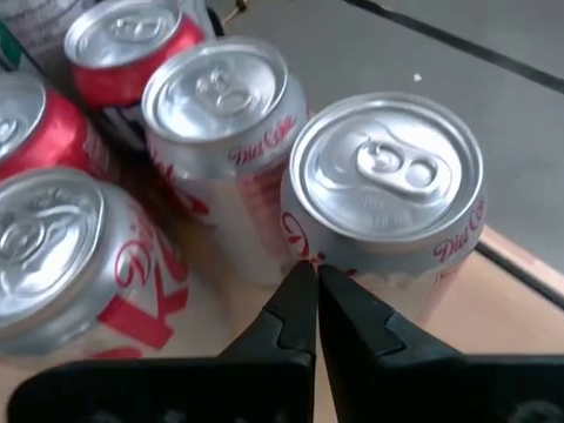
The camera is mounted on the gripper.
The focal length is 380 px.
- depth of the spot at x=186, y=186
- About 13.9 centimetres
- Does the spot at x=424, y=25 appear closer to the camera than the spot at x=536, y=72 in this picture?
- No
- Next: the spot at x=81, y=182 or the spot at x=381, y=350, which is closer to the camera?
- The spot at x=381, y=350
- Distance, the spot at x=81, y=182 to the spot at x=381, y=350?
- About 10.9 centimetres
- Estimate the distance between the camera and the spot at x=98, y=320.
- About 11.3 centimetres
